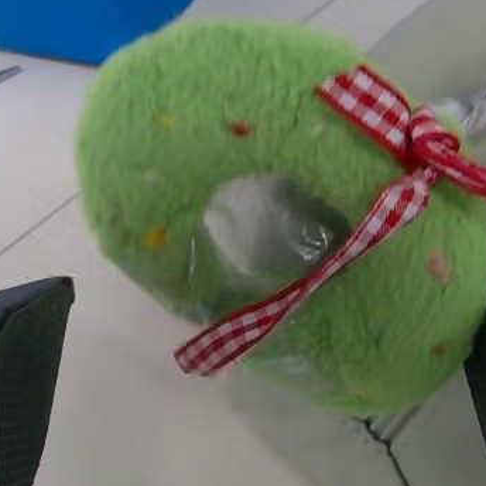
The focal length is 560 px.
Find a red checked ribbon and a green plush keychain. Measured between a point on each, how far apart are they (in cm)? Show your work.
Red checked ribbon: at (424, 146), depth ~ 7.2 cm
Green plush keychain: at (291, 205), depth ~ 8.1 cm
Gap across the image ~ 1.7 cm
Depth gap = 8.1 - 7.2 = 0.9 cm
Total distance = sqrt(gap across the image**2 + depth gap**2) = sqrt(1.7**2 + 0.9**2) = 1.9 cm
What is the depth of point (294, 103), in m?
0.08
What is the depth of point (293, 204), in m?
0.08
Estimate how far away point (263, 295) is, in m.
0.09
